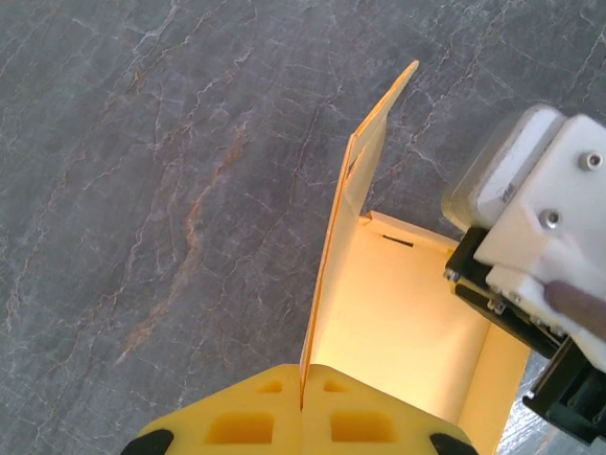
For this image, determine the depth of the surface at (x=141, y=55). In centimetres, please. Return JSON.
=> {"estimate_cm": 29}
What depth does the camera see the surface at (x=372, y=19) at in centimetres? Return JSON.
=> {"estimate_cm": 28}
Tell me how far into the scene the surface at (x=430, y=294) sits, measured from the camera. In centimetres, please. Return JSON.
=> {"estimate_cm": 25}
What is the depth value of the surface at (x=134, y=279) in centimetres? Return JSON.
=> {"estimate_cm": 27}
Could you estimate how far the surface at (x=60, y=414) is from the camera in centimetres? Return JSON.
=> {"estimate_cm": 27}
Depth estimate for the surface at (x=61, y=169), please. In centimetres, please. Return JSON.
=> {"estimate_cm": 28}
